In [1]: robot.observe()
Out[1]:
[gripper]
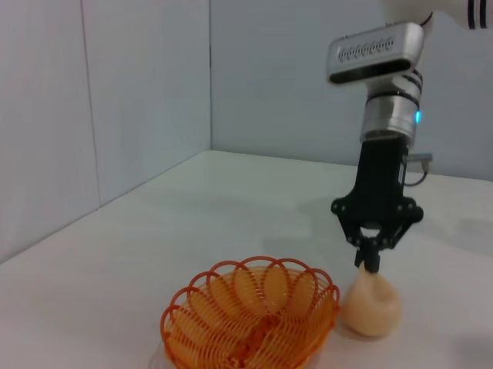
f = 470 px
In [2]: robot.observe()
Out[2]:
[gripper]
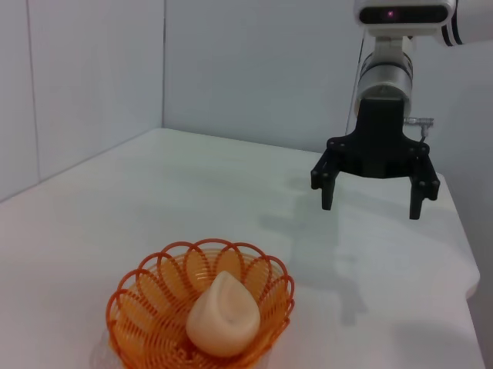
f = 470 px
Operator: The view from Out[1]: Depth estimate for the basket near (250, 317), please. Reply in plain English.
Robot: In camera coordinates, the basket near (250, 317) has a depth of 0.431 m.
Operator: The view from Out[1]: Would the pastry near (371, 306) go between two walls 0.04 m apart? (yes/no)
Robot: No
